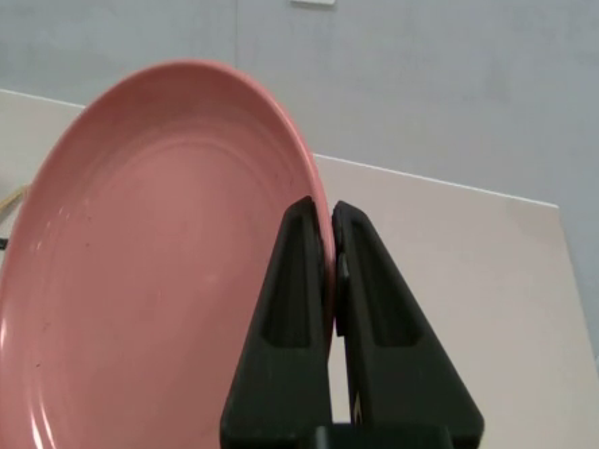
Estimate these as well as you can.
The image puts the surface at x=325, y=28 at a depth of 76.4 cm.
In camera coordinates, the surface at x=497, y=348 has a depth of 44.6 cm.
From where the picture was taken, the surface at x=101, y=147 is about 17.8 cm away.
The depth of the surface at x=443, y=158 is 80.5 cm.
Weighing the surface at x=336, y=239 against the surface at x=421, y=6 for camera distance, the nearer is the surface at x=336, y=239.
